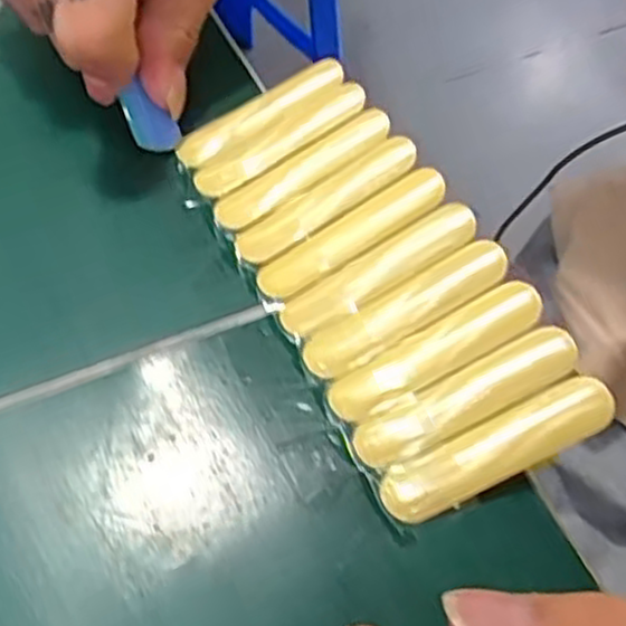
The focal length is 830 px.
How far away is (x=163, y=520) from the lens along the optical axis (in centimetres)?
21.0

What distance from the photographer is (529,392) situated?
0.721 feet

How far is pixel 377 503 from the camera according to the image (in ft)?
0.697

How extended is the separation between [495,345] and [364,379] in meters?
0.036

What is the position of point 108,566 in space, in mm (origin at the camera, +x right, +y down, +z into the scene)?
(-50, 62, 202)

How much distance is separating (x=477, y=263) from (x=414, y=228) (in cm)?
2.2

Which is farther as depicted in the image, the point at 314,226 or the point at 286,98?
the point at 286,98

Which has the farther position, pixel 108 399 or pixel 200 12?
pixel 200 12

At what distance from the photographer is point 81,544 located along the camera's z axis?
0.205 m

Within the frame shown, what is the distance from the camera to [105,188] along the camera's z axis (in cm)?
26.9

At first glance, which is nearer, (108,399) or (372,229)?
(108,399)

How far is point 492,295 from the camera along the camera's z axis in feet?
0.761

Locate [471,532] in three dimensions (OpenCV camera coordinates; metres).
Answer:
(0.039, 0.054, 0.209)

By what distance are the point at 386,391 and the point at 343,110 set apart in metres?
0.100

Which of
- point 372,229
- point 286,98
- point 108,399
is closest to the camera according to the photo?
point 108,399

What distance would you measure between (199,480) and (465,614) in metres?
0.094

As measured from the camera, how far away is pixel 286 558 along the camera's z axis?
0.205 m

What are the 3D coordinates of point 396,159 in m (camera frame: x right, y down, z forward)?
(0.025, -0.047, 0.257)

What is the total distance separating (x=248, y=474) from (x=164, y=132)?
123 millimetres

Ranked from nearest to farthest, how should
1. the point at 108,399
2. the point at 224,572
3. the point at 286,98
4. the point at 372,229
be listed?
the point at 224,572 → the point at 108,399 → the point at 372,229 → the point at 286,98

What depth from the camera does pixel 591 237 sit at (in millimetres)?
442

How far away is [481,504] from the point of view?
0.696ft

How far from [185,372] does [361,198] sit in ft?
0.250
